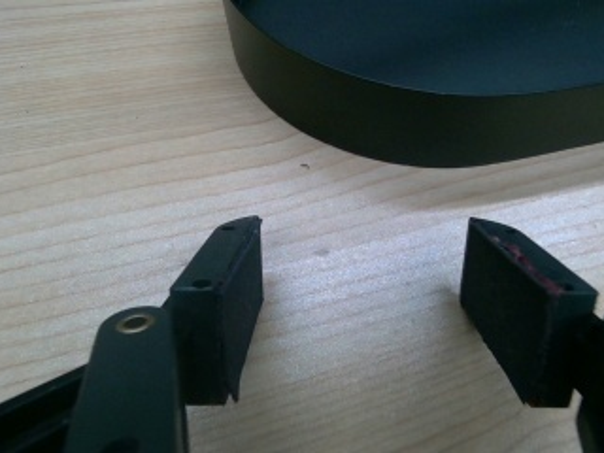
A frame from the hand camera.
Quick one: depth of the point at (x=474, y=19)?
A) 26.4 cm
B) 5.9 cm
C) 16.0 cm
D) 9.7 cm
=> C) 16.0 cm
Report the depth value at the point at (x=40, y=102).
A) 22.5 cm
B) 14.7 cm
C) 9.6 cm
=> B) 14.7 cm
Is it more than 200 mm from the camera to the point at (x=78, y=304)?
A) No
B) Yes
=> A) No
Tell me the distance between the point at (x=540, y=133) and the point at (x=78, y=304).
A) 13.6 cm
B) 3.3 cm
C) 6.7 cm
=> A) 13.6 cm
